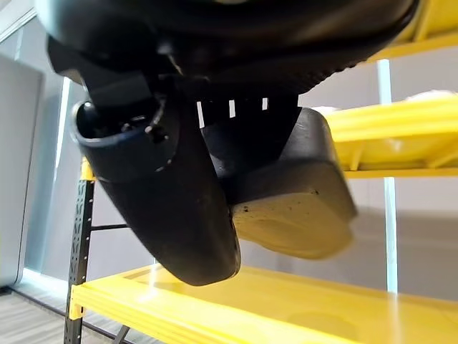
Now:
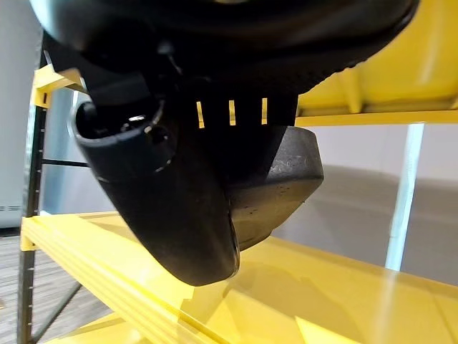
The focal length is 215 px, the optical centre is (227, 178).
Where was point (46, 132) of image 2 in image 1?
[93, 202]
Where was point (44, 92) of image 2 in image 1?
hidden
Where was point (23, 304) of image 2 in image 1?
out of view
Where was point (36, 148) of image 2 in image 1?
[86, 218]
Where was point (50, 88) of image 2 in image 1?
hidden
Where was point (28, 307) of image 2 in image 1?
out of view
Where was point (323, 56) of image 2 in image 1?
on the gripper
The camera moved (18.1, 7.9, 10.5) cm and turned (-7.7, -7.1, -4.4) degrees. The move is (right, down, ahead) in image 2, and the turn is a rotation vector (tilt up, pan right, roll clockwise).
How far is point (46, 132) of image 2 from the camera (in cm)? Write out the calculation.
Same point in image 1: (93, 202)
Lens distortion: small
With the camera's turn undone = (93, 202) rotated by (7.7, 7.1, 4.4) degrees = (128, 164)
Disparity in x = 128 − 46 = 82 px
Pixels from centre = 128 − 227 = -99 px
Depth = (focal length × move right − pixels from centre × move ahead) / disparity = (215 × 18.1 − (-99) × 10.5) / 82 = (3891.5 − (-1039.5)) / 82 = 4931 / 82 = 60.1 cm
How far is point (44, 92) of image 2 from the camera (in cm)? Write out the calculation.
Same point in image 1: hidden, so can't triangulate
Depth by eye ≈ 57.4 cm
